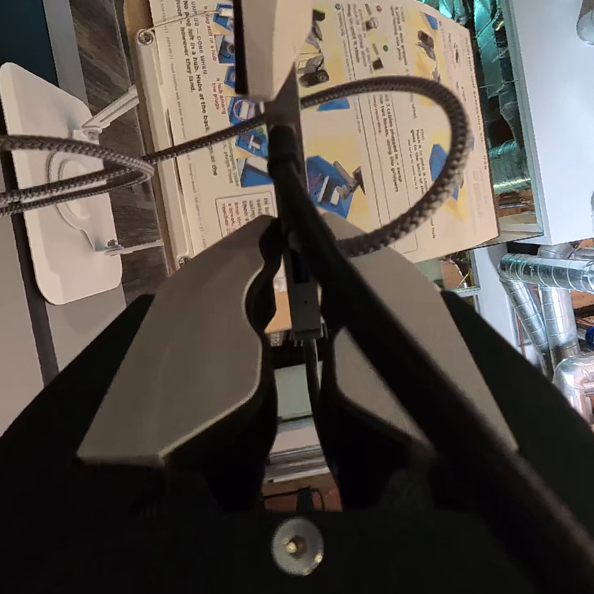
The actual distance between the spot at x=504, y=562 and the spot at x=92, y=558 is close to 47 millimetres.
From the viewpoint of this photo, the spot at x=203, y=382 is 78 millimetres away.
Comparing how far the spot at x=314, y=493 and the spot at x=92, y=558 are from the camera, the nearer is the spot at x=92, y=558.
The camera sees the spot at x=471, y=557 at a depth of 53 millimetres.
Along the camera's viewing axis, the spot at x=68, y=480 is 65 millimetres out.
